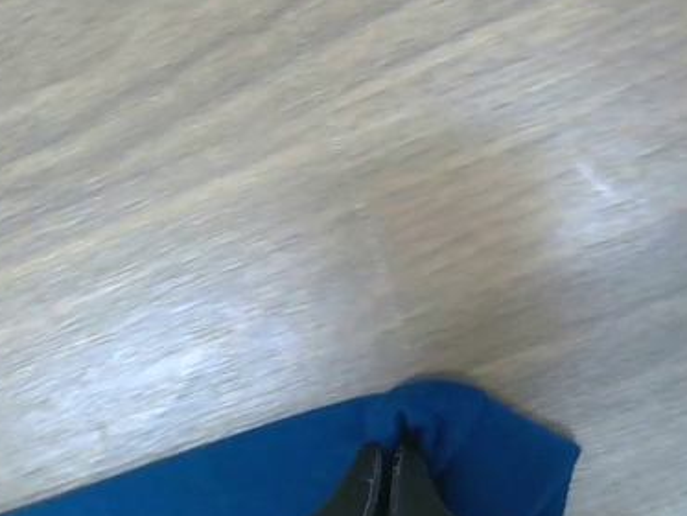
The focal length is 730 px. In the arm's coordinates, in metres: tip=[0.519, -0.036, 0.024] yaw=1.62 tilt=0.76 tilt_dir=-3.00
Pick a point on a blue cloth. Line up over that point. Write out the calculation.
Blue cloth: pixel (199, 513)
Where the gripper would land: (393, 453)
Gap right in the image ≈ -0.044 m
Gap up in the image ≈ -0.015 m
Image right, in the arm's axes = (cos(yaw), sin(yaw)) = (cos(1.62), sin(1.62)) = (-0.049, 0.999)
Image up, in the arm's axes = (-sin(yaw), cos(yaw)) = (-0.999, -0.049)
Move = gap right · image right + gap up · image up = -0.044 · (-0.049, 0.999) + (-0.015) · (-0.999, -0.049) = (0.017, -0.043) m
Target = tip + move = (0.519, -0.036) + (0.017, -0.043) = (0.536, -0.079) m
Distance to move = √(0.017² + (-0.043)²) = 0.046 m
Lined up already (within 0.02 m)? 0.046 ≥ 0.02, so no
